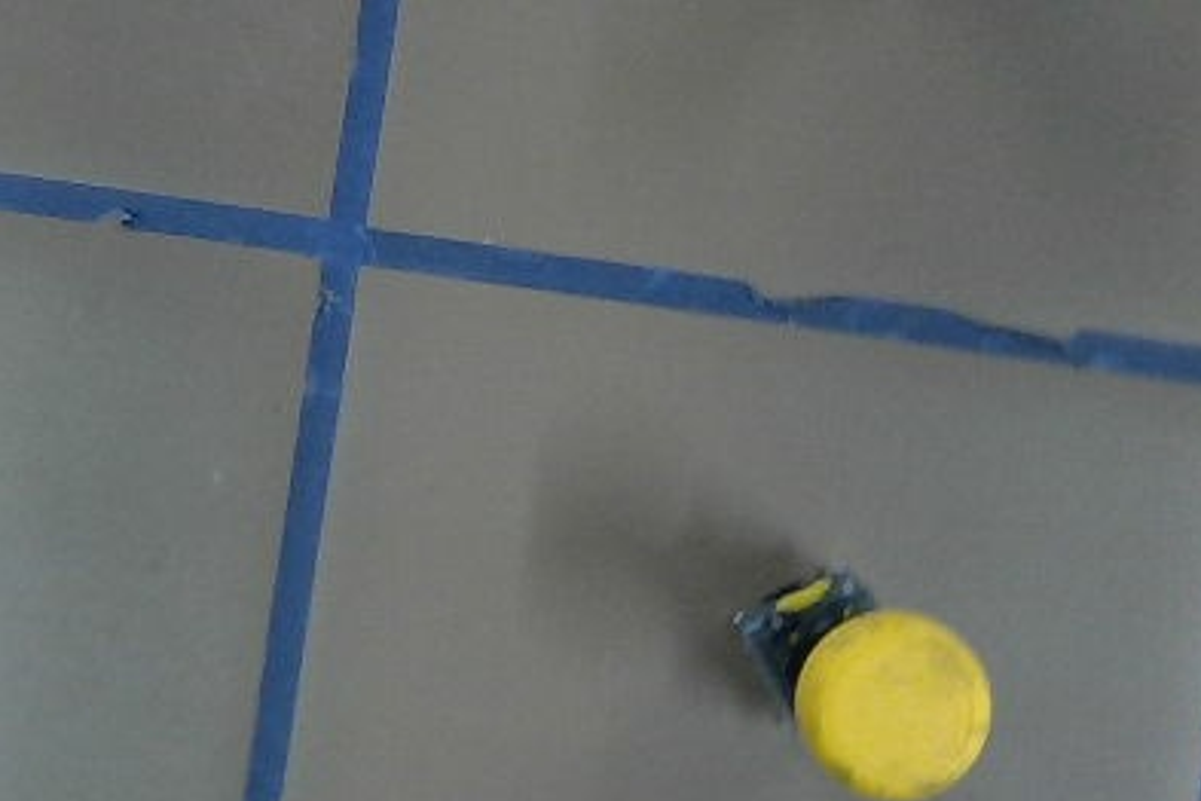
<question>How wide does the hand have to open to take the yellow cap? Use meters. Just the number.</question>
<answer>0.039</answer>
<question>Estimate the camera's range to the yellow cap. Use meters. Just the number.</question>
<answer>0.290</answer>
